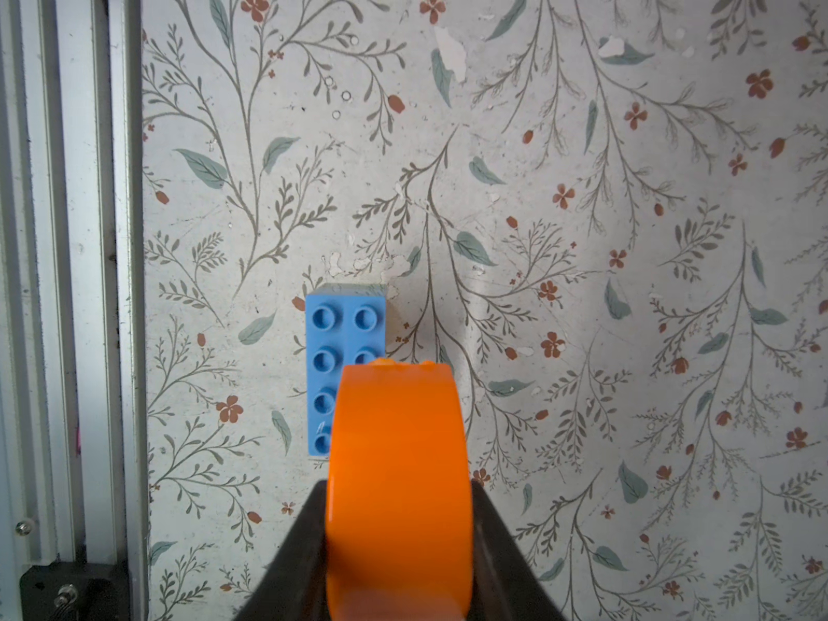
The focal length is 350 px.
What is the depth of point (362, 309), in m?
0.134
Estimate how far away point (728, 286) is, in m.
0.240
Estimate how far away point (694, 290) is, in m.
0.239
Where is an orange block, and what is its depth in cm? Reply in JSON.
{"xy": [400, 545], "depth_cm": 7.5}
